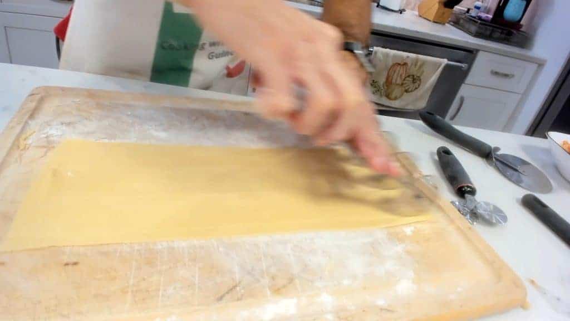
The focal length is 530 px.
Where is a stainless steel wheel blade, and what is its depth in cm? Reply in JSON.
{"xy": [523, 174], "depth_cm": 74.1}
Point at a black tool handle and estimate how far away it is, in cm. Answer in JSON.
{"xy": [455, 134], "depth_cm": 76.4}
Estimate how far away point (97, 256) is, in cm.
53.6
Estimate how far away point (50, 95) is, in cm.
66.0
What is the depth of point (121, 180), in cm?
58.8
